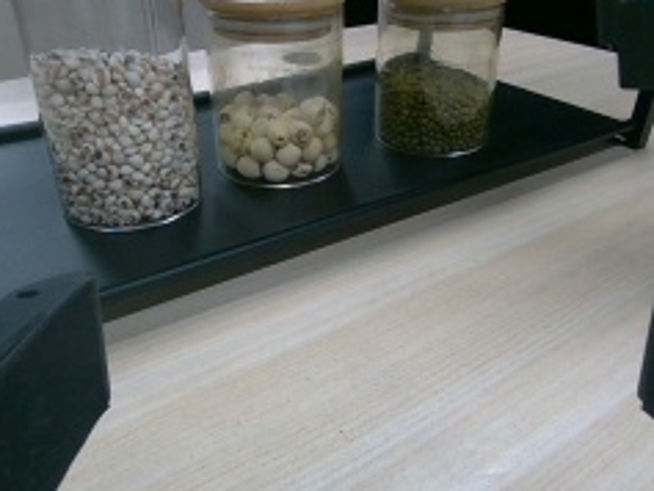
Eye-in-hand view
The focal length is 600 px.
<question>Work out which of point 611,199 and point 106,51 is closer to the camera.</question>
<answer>point 106,51</answer>
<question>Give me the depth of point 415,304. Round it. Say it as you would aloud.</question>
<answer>twenty-four centimetres</answer>
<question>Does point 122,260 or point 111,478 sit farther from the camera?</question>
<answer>point 122,260</answer>
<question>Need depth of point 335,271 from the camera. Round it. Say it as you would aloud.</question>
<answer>twenty-six centimetres</answer>
